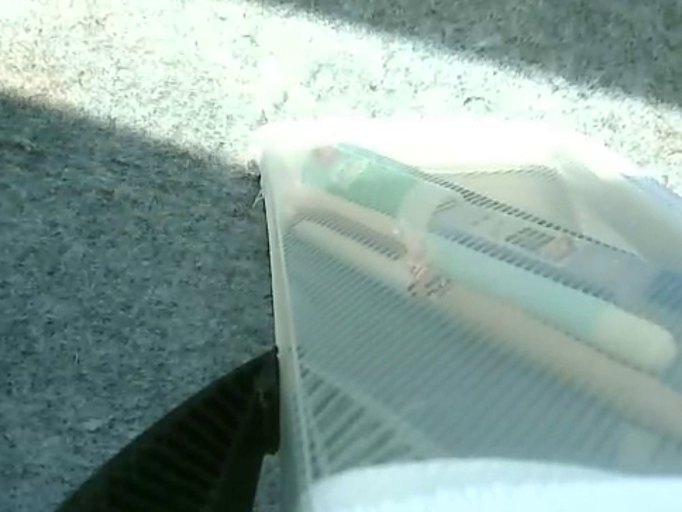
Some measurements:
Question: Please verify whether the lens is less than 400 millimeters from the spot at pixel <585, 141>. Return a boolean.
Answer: true

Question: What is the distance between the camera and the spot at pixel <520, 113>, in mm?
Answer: about 273 millimeters

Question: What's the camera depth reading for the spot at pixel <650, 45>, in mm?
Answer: about 278 millimeters

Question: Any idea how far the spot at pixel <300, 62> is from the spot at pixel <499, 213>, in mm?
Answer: about 100 millimeters

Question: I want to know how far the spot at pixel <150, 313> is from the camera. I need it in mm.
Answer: about 255 millimeters

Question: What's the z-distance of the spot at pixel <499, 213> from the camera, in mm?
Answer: about 242 millimeters

